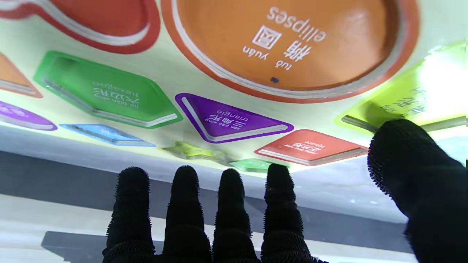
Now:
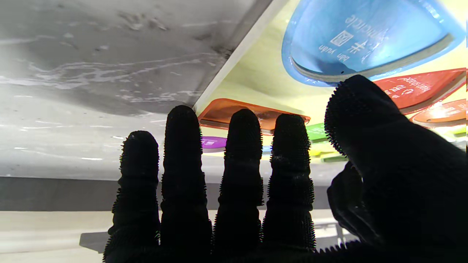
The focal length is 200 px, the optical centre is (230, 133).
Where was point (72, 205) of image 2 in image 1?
[43, 193]
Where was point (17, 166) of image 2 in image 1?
out of view
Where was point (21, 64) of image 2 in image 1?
out of view
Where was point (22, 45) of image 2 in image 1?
out of view
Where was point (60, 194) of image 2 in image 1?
[31, 176]
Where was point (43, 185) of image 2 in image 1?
[12, 161]
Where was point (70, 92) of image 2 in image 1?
out of view
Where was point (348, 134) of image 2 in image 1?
on the gripper
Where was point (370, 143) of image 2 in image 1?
on the gripper
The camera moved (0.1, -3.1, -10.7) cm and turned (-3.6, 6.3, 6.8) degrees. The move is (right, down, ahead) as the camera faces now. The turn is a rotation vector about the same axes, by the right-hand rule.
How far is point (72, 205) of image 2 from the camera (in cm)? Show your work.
Same point in image 1: (43, 193)
Lens distortion: small
Corrected for the turn = (43, 193) rotated by (3.6, -6.3, -6.8) degrees = (11, 211)
Parallax in x = 11 - 72 = -61 px
Pixels from centre = 11 - 230 = -219 px
Depth = (focal length * move right - pixels from centre * move ahead) / parallax = (200 * 0.1 - (-219) * (-10.7)) / (-61) = (20 - 2343.3) / (-61) = -2323.3 / (-61) = 38.1 cm
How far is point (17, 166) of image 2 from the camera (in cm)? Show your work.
Same point in image 1: out of view, so can't triangulate
Depth by eye: about 25.2 cm
